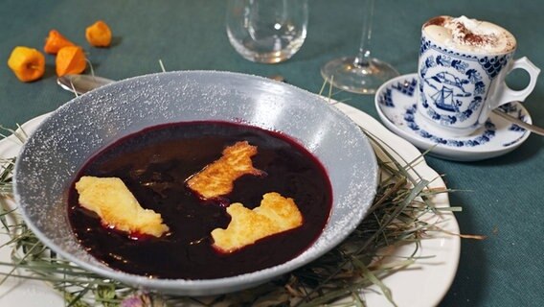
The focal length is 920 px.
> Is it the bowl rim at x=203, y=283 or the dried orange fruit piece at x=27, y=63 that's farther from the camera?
The dried orange fruit piece
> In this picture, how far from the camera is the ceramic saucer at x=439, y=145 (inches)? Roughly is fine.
29 inches
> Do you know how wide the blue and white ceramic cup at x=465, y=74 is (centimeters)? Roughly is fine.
10 centimeters
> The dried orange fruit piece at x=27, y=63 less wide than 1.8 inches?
Yes
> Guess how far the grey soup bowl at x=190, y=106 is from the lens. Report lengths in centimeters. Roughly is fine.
72 centimeters
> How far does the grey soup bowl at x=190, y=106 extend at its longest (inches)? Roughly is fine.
10 inches
